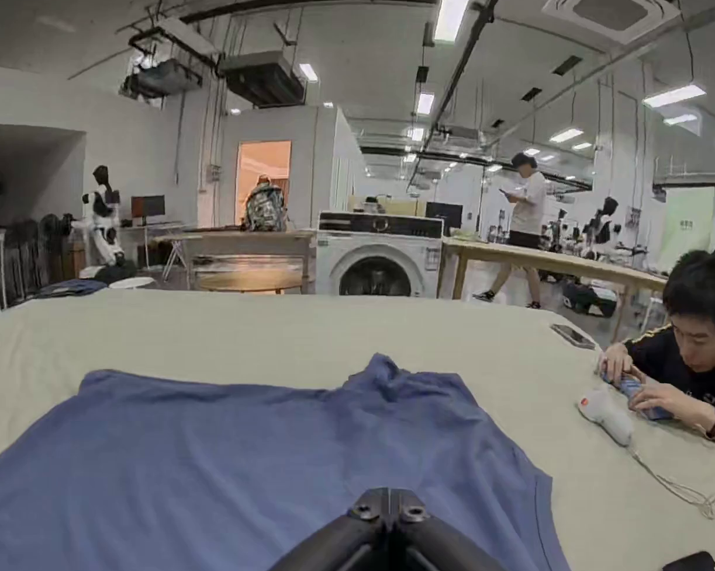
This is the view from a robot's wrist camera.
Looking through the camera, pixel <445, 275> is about 165 cm away.
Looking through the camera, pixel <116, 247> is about 338 cm away.
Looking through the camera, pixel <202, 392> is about 43 cm away.
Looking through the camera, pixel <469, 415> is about 37 cm away.
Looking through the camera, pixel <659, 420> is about 37 cm away.
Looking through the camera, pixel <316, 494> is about 28 cm away.
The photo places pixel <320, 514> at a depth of 25 cm.
